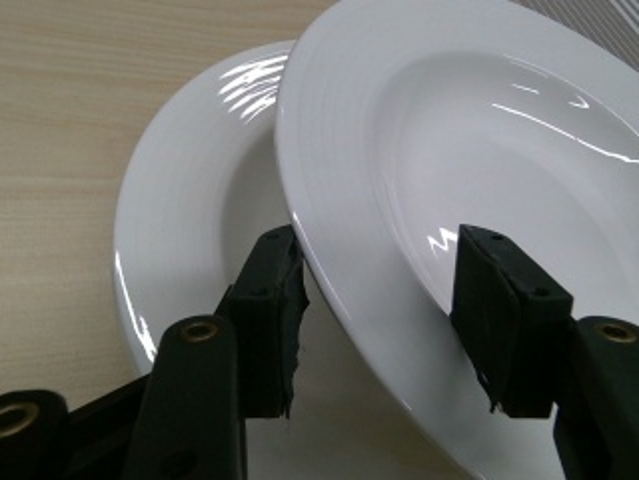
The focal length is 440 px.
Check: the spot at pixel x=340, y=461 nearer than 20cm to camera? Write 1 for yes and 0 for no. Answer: 1
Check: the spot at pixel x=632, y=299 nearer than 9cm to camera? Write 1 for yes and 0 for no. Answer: 0
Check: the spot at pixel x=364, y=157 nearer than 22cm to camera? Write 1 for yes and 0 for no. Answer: 1
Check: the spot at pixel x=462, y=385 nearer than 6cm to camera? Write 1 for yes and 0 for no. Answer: 0
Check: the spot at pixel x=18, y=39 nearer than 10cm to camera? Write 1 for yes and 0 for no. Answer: 0
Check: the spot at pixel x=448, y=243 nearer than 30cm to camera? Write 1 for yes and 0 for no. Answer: 1
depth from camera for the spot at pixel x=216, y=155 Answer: about 15.3cm
